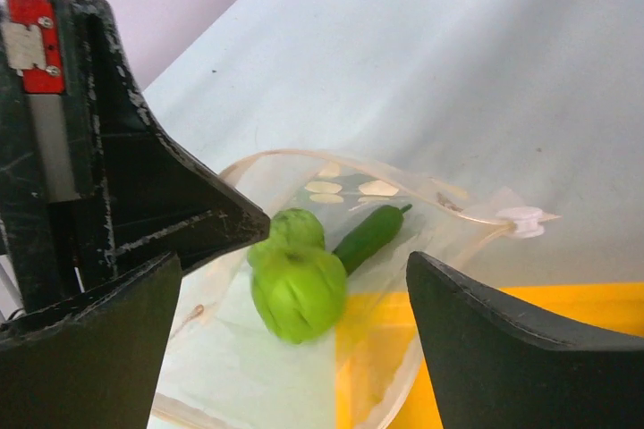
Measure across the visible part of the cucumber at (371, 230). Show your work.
Real size ≈ 3.1 cm
Edges: (363, 221), (384, 245)
Apparent size = √((384 - 363)² + (245 - 221)²) = 32 px
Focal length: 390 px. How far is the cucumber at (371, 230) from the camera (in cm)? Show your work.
Depth = focal length · real size / apparent size = 390 · 3.1 / 32 = 37.8 cm
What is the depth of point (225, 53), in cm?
58.8
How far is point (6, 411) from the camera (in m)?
0.062
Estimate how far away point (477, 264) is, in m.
0.345
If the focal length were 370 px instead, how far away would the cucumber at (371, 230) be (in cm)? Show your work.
Depth = focal length · real size / apparent size = 370 · 3.1 / 32 = 35.8 cm
